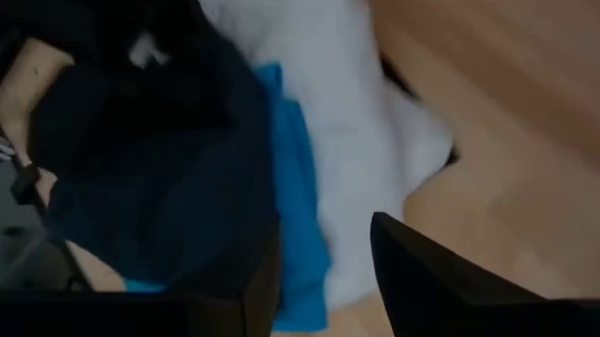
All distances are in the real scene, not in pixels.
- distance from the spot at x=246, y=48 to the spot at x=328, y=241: 156 millimeters
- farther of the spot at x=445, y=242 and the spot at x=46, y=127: the spot at x=445, y=242
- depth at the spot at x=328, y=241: 233 millimeters
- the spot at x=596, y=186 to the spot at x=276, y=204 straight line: 225 millimeters
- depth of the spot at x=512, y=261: 242 millimeters
